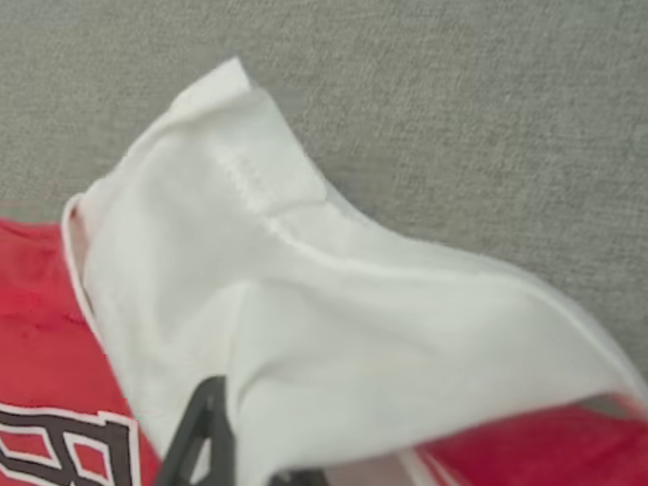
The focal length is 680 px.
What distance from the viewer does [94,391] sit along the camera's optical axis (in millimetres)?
166

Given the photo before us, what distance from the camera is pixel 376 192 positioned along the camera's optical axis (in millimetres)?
172

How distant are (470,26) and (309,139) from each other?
0.154ft

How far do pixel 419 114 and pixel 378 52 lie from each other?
0.084 ft

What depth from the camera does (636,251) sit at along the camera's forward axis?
0.143 meters

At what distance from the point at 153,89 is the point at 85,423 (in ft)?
0.382

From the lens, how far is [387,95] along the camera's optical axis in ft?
0.603

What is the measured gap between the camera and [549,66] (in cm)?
16.9

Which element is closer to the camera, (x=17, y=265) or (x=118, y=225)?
(x=118, y=225)

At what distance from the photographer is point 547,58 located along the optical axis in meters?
0.170

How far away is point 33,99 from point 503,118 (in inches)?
7.12

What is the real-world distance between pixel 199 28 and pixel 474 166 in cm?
11.4

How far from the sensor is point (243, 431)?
8.8 centimetres

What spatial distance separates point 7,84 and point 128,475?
7.71 inches

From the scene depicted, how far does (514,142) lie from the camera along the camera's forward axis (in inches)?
6.45

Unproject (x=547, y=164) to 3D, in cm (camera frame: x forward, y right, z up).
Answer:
(15.9, 4.7, 1.6)

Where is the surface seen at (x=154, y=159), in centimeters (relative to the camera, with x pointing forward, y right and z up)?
(15.1, -3.7, 1.9)

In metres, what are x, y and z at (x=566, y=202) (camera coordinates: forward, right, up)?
(0.153, 0.050, 0.008)

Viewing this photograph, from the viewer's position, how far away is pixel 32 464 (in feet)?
0.553
